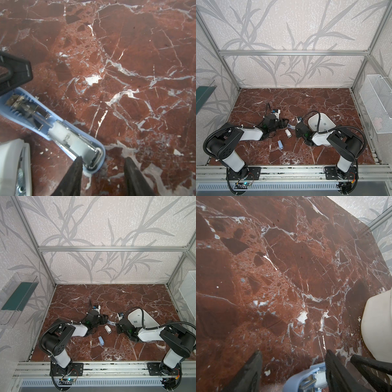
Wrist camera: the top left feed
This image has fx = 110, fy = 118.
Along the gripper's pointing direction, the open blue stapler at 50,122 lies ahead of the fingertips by 3.0 centimeters.
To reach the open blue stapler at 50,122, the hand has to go left.
